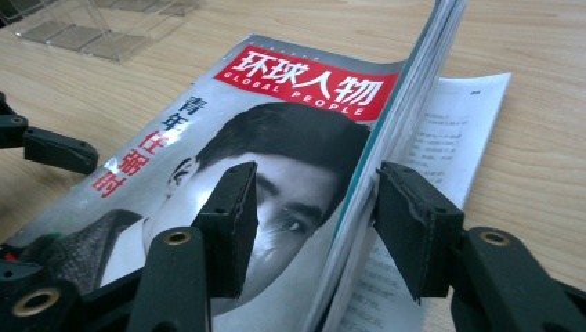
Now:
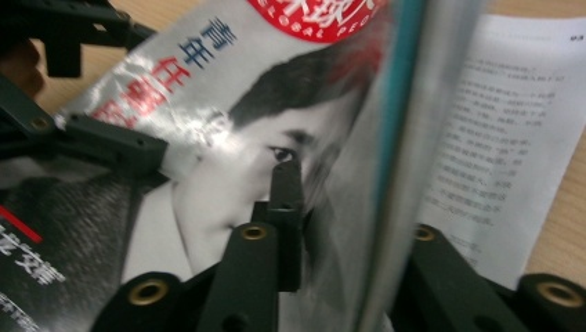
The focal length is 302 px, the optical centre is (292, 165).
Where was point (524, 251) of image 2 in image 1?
hidden
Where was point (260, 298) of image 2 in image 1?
on the gripper
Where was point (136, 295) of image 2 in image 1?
on the gripper
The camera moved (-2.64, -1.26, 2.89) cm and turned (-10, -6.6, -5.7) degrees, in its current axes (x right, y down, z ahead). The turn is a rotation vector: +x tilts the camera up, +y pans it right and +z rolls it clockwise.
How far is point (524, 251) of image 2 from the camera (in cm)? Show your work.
Same point in image 1: hidden, so can't triangulate
Estimated depth ≈ 11.1 cm
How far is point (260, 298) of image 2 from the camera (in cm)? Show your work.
Same point in image 1: it moves with the camera, so can't triangulate
Estimated depth ≈ 5.3 cm
